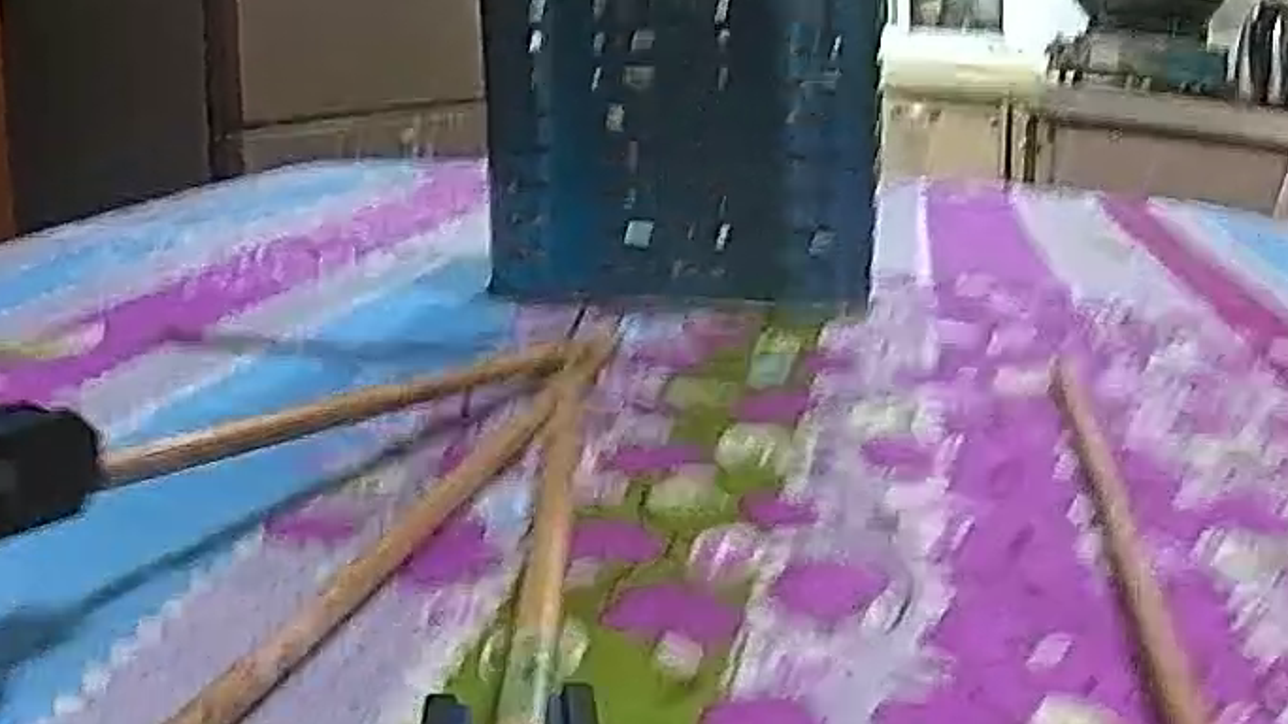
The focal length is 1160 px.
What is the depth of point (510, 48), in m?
0.403
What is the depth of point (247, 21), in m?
1.049
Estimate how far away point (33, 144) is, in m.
1.204
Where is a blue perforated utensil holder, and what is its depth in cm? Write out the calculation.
Pixel: (676, 97)
Edges: (487, 111), (877, 120)
Size in the image = sqrt((877 - 487)^2 + (120 - 111)^2) = 390 px
Physical size ≈ 14.1 cm
Depth = focal length * physical size / size in the image = 1160 * 14.1 / 390 = 41.9 cm
